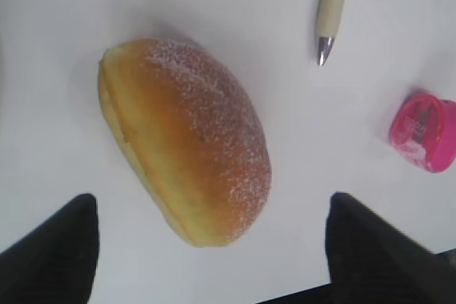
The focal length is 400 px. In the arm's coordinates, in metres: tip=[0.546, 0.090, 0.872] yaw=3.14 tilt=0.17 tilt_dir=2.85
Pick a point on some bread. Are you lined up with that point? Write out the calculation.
Bread: pixel (182, 119)
Spot straight below the gripper: (193, 150)
Gap right in the picture ~ -0.004 m
Gap up in the picture ~ 0.013 m
Picture right, in the arm's axes = (cos(yaw), sin(yaw)) = (cos(3.14), sin(3.14)) = (-1.000, 0.002)
Picture up, in the arm's axes = (-sin(yaw), cos(yaw)) = (-0.002, -1.000)
Move = gap right * picture right + gap up * picture up = -0.004 * (-1.000, 0.002) + 0.013 * (-0.002, -1.000) = (0.004, -0.013) m
New position = tip + move = (0.546, 0.090) + (0.004, -0.013) = (0.550, 0.077) m
Distance to move = sqrt(0.004**2 + (-0.013)**2) = 0.014 m
Lined up (within 0.02 m)? 0.014 < 0.02, so yes
